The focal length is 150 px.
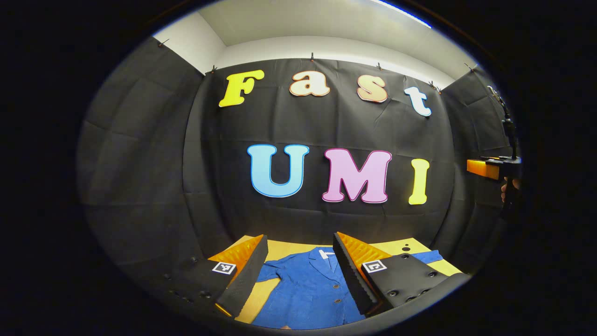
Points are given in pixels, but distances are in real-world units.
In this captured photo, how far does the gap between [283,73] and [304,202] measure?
915 millimetres

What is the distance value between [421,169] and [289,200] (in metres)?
0.819

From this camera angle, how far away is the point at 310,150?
0.769 meters

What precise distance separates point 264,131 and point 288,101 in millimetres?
248

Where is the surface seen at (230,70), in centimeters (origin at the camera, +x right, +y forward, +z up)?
(-51.8, 78.9, 87.6)

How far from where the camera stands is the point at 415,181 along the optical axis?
2.225 feet

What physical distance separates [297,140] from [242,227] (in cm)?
70.6

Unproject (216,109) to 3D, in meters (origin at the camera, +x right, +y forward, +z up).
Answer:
(-0.552, 0.812, 0.472)

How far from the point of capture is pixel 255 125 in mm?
790

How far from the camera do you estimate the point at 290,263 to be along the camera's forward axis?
0.572 meters

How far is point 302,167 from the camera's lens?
0.777 m

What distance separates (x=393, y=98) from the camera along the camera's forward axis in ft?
2.262

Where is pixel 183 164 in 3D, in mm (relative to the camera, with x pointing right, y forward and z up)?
(-741, 745, 50)

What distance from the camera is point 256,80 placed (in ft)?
2.559

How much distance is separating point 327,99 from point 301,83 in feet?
0.661

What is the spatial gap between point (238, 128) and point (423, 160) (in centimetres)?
114.8

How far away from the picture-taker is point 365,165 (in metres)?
0.716

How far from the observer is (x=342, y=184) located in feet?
2.469
